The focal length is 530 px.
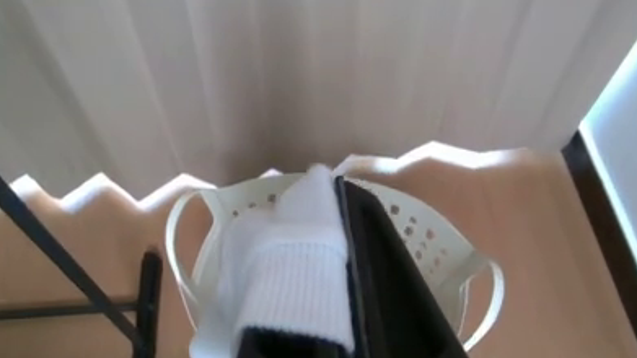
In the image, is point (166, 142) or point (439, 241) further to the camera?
point (166, 142)

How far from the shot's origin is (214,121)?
1049 mm

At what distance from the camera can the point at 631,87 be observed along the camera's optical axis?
1008mm

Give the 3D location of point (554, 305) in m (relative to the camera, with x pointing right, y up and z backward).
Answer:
(0.460, -0.248, -1.034)

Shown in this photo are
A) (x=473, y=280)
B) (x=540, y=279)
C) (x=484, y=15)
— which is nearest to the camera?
(x=473, y=280)

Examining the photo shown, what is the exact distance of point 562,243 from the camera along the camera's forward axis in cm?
109.9

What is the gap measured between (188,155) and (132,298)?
0.333 metres

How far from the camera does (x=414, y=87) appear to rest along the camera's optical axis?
1.036m

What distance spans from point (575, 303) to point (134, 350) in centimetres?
86.4

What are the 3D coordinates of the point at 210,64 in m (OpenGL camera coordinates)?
(-0.193, 0.203, -0.946)

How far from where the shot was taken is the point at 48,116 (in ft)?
3.412

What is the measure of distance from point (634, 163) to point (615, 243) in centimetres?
16.3

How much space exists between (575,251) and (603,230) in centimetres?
6.8

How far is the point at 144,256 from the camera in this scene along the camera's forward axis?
3.671 ft

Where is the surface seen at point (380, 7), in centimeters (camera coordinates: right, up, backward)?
(9.8, 27.7, -88.6)

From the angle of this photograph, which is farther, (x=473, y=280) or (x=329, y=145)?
(x=329, y=145)

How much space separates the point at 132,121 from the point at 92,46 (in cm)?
18.8

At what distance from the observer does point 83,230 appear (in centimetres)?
115.4

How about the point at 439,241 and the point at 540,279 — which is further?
the point at 540,279

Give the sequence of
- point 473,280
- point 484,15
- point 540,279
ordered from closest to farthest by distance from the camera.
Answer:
1. point 473,280
2. point 484,15
3. point 540,279

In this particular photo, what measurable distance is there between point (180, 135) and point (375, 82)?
42.4 cm

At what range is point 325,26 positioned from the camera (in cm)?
91.1

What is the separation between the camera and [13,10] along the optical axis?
84.7 centimetres
